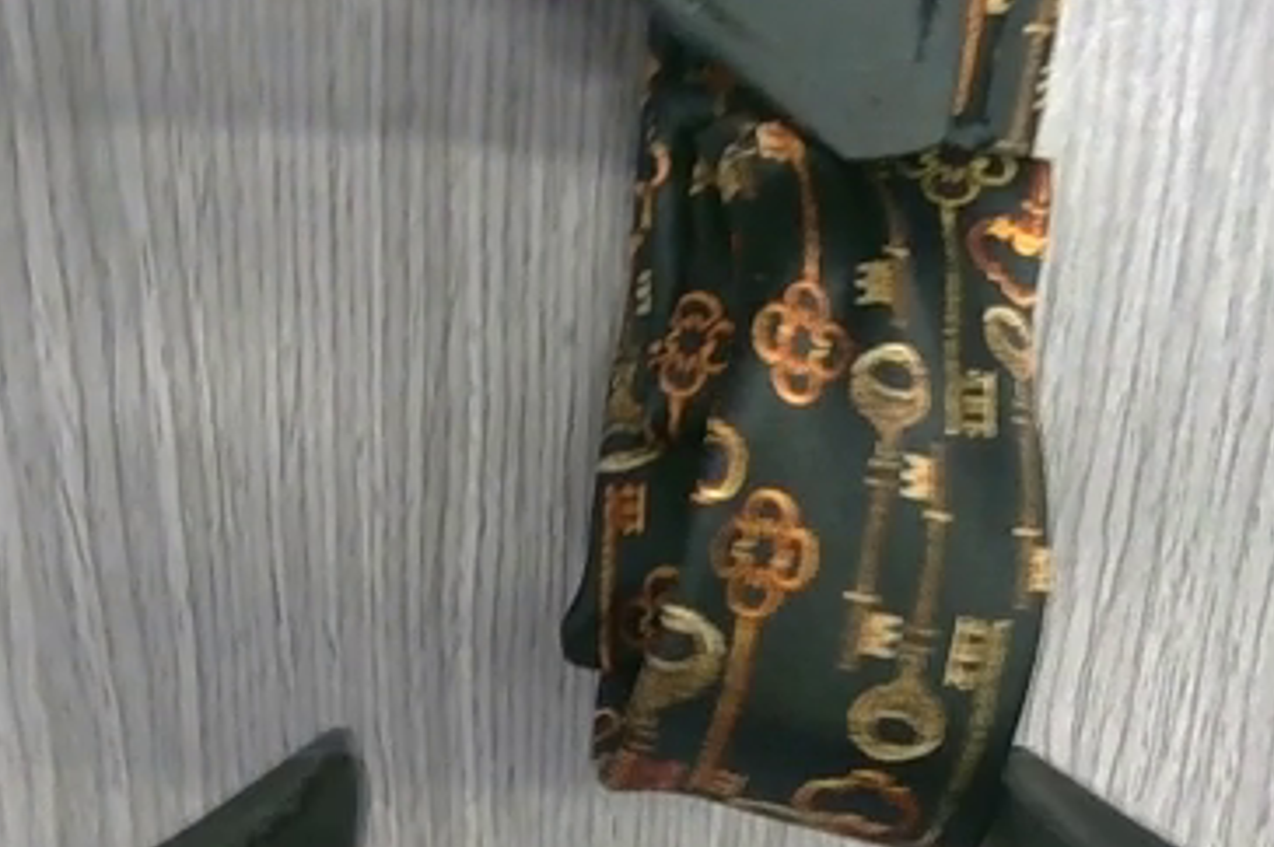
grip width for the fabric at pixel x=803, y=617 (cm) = 4.4
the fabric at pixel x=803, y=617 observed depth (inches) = 5.1
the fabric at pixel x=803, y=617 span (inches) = 2.5
